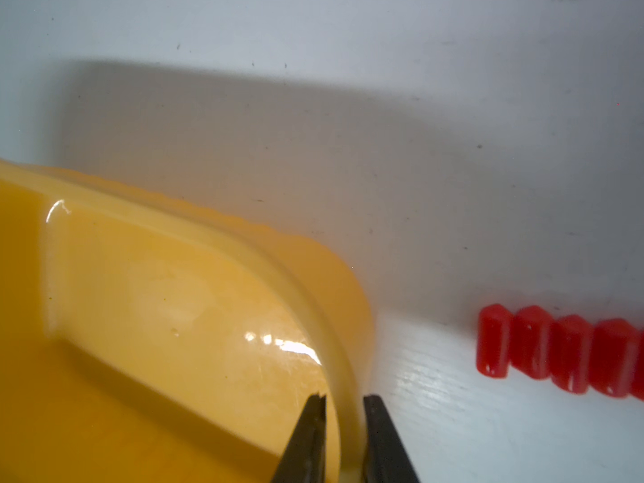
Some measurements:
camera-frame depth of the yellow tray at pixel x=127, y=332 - 185 millimetres
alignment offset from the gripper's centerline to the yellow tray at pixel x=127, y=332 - 130 millimetres left, 42 millimetres down
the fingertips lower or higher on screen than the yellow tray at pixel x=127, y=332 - lower
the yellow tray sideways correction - 130 millimetres left
